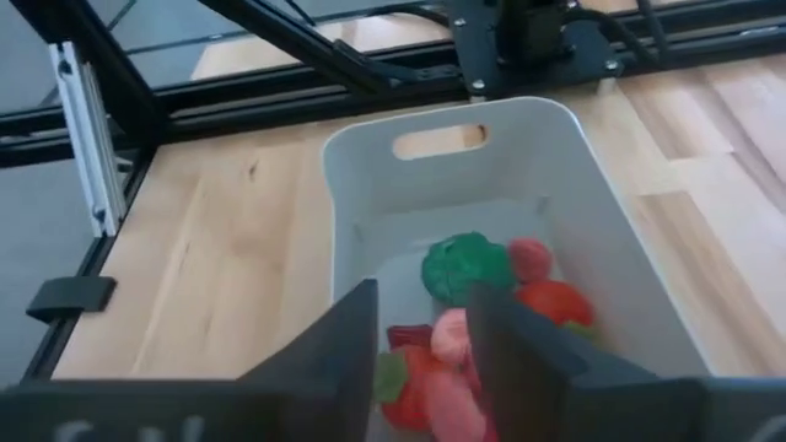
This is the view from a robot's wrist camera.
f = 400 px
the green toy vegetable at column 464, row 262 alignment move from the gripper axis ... 27 mm to the right, 34 mm down.
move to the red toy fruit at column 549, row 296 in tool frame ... 69 mm to the right, 49 mm down, 77 mm forward.
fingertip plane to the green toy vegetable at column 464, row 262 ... 87 mm.
